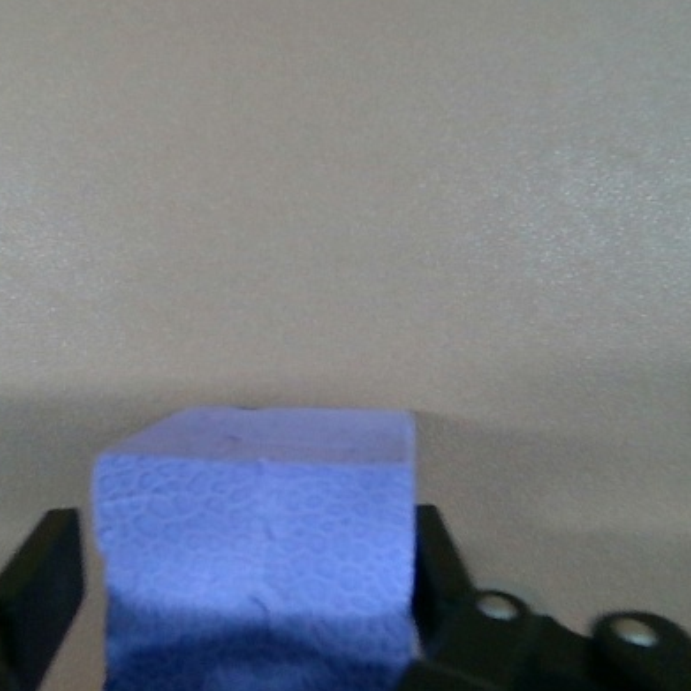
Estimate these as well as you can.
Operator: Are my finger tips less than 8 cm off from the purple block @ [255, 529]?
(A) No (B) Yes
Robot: B
